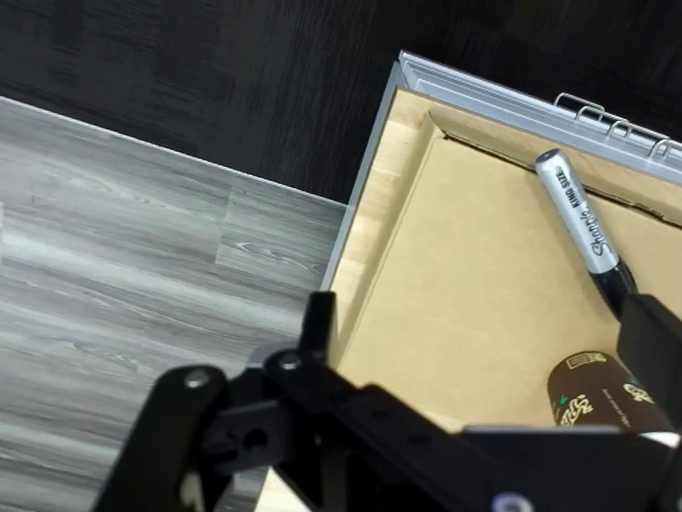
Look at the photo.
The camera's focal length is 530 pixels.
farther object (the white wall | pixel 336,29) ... can't see any white wall
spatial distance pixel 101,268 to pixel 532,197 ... 137 centimeters
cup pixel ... 598,393
